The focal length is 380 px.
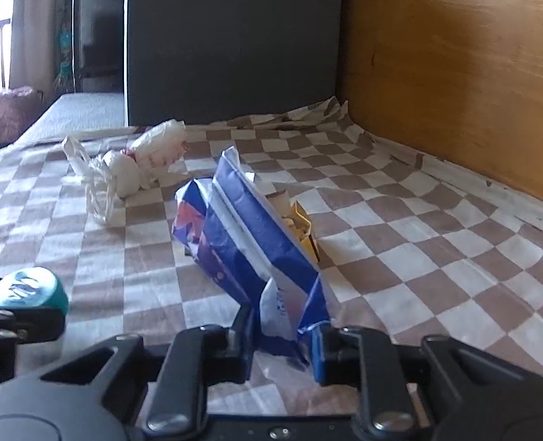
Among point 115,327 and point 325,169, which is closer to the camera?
point 115,327

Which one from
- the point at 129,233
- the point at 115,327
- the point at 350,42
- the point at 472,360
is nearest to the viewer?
the point at 472,360

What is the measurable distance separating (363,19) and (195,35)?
270 millimetres

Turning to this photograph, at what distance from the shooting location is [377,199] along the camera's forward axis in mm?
388

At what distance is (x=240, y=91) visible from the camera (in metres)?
0.57

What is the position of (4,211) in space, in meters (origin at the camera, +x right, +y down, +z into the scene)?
(-0.277, -0.008, 0.328)

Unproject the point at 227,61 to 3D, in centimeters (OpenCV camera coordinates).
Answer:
(-6.9, -24.0, 54.4)

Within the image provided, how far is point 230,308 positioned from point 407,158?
1.165ft

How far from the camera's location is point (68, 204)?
1.164 ft

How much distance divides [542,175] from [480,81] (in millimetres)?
132

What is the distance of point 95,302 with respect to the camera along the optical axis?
0.23 m

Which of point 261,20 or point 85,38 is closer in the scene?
point 261,20

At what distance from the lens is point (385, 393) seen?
0.06 meters

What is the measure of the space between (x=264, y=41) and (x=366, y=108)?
0.19m

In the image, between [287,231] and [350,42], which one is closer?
[287,231]

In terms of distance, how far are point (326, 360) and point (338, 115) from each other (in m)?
0.59

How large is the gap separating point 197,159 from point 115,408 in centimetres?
44.1

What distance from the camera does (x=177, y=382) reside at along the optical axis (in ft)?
0.22

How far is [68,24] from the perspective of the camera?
139.1 centimetres

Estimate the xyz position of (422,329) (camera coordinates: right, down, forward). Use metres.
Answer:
(0.092, 0.067, 0.216)

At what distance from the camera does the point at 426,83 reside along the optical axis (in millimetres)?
452

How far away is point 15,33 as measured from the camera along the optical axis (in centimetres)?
134.0

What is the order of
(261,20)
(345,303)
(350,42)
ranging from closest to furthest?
1. (345,303)
2. (261,20)
3. (350,42)
